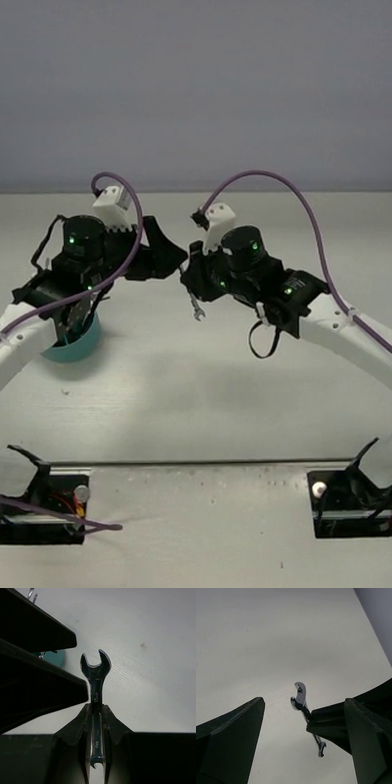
aligned with the wrench at (302, 701) within 0.021 m?
a) Yes b) No
Answer: a
